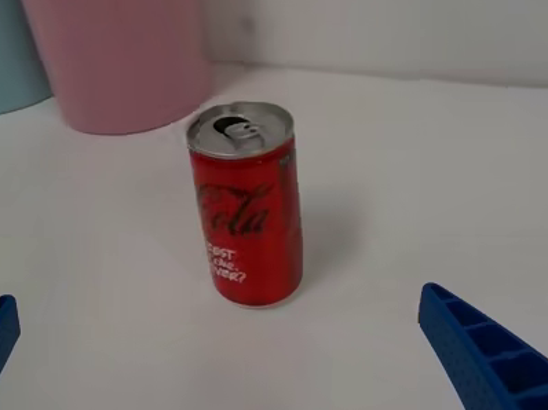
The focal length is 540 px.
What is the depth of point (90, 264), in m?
0.34
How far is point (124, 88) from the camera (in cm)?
46.4
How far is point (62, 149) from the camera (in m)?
0.48
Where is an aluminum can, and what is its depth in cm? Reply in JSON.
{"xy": [244, 204], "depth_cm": 25.6}
